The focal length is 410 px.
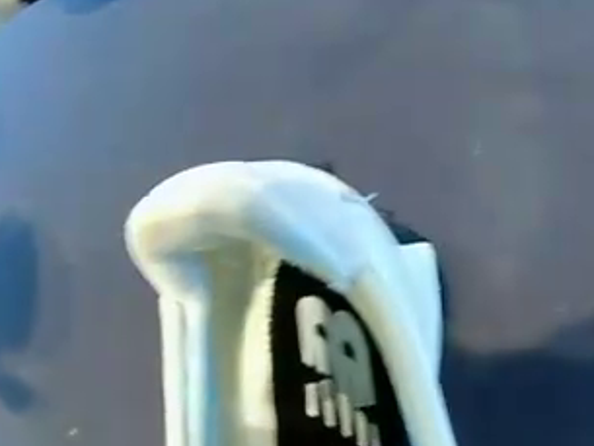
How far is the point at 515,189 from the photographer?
173 mm

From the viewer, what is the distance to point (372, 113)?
20.2 cm

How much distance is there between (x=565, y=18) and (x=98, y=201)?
304 mm

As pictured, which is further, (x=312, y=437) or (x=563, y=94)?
(x=563, y=94)

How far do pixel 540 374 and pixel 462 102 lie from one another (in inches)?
5.42

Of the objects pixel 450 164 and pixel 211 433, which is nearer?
pixel 211 433

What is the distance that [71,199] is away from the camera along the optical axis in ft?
0.818

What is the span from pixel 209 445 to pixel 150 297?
12.1 centimetres

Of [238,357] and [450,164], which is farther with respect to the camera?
[450,164]

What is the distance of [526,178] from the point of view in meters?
0.173

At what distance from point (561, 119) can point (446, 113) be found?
2.39 inches

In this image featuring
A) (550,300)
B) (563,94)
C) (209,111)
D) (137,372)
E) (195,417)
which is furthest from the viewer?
(209,111)

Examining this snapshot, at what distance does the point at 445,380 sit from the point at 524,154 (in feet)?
0.376

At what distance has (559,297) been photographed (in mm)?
155

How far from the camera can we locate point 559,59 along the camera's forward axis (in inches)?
7.19

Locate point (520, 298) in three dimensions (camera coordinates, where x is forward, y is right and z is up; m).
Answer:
(0.161, 0.098, -0.031)

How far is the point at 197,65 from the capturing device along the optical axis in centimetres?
24.4

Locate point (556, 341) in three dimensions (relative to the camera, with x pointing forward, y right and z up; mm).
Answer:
(151, 114, -50)

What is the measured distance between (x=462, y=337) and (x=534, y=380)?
4.0 cm

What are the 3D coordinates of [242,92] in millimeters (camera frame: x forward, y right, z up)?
(228, -33, 75)

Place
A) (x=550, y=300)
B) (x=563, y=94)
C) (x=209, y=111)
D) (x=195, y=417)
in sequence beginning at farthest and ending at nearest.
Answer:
(x=209, y=111)
(x=563, y=94)
(x=550, y=300)
(x=195, y=417)

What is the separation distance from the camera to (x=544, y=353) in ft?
0.496

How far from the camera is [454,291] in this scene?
17.0cm
